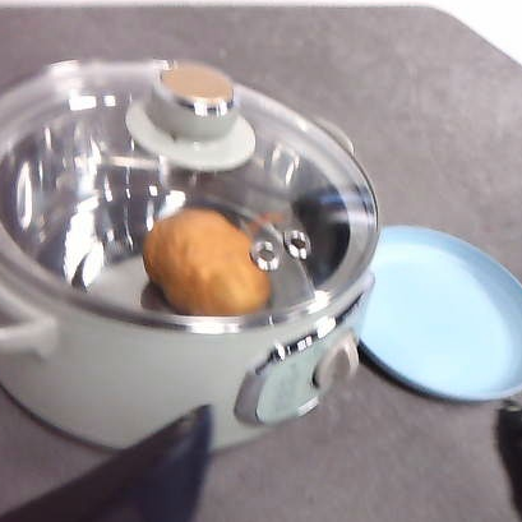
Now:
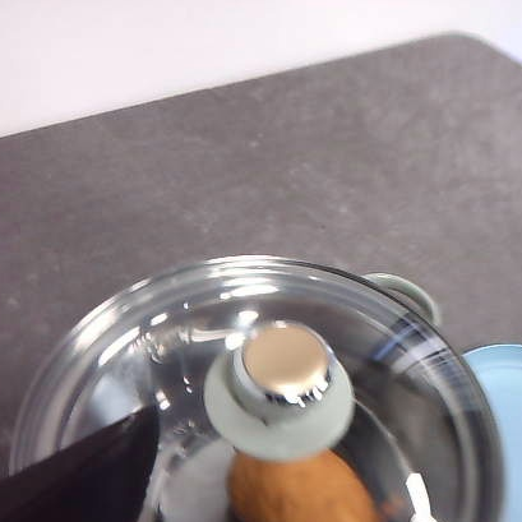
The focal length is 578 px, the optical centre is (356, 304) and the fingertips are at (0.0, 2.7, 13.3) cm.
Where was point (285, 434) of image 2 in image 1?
[189, 151]
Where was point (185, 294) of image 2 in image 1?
[130, 89]
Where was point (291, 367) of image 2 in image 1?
[202, 89]
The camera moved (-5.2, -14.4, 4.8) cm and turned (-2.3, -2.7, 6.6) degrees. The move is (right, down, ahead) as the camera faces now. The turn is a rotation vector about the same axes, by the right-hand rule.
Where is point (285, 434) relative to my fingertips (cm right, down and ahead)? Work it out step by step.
Same point in image 1: (189, 151)
Lens distortion: small
Corrected for the turn = (189, 151) rotated by (2.3, 2.7, -6.6) degrees = (199, 147)
Shift in y = 147 - 434 = -287 px
Pixels from centre = 147 - 304 = -157 px
Depth = (focal length × move down - pixels from centre × move ahead) / shift = (578 × (-14.4) - (-157) × 4.8) / (-287) = (-8323.2 - (-753.6)) / (-287) = -7569.6 / (-287) = 26.4 cm
Right of the camera = (x - centre x) × depth / focal length = (285 - 356) × 26.4 / 578 = -3.2 cm
Down from the camera = (y - centre y) × depth / focal length = (434 - 304) × 26.4 / 578 = 5.9 cm
Offset = (right, down, depth) - fingertips = (-3.2, 5.9, 26.4) - (0.0, 2.7, 13.3) = (-3.2, 3.2, 13.1) cm
Between the fingers? no
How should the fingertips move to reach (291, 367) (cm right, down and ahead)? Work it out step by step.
Same point in image 1: (202, 89)
Lens distortion: small
Corrected for the turn = (202, 89) rotated by (2.3, 2.7, -6.6) degrees = (204, 83)
Shift in y = 83 - 367 = -284 px
Pixels from centre = 83 - 304 = -221 px
Depth = (focal length × move down - pixels from centre × move ahead) / shift = (578 × (-14.4) - (-221) × 4.8) / (-284) = (-8323.2 - (-1060.8)) / (-284) = -7262.4 / (-284) = 25.6 cm
Right of the camera = (x - centre x) × depth / focal length = (291 - 356) × 25.6 / 578 = -2.9 cm
Down from the camera = (y - centre y) × depth / focal length = (367 - 304) × 25.6 / 578 = 2.8 cm
Offset = (right, down, depth) - fingertips = (-2.9, 2.8, 25.6) - (0.0, 2.7, 13.3) = (-2.9, 0.1, 12.3) cm
Between the fingers? no
